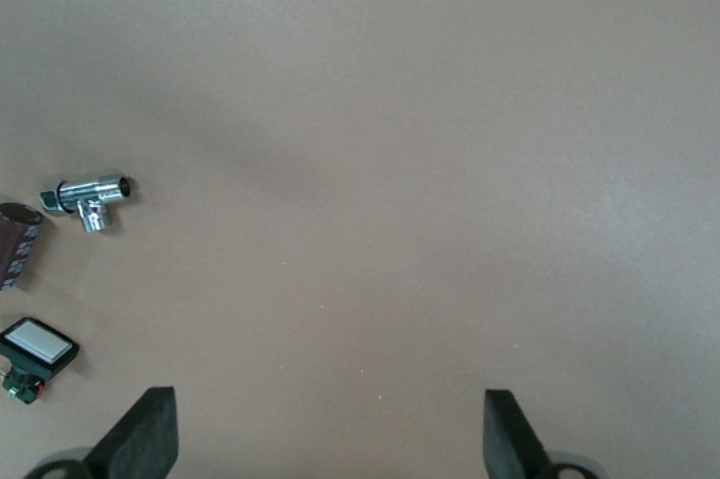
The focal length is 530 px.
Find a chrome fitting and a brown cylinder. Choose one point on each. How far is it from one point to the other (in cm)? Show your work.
Chrome fitting: pixel (90, 198), depth ~ 37.0 cm
Brown cylinder: pixel (14, 227), depth ~ 37.2 cm
Difference across the image ~ 6.0 cm
Depth difference = 37.2 - 37.0 = 0.2 cm
Total distance = sqrt(difference across the image**2 + depth difference**2) = sqrt(6.0**2 + 0.2**2) = 6.0 cm
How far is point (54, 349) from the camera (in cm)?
39.6
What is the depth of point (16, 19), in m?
0.37
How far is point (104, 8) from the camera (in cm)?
36.1
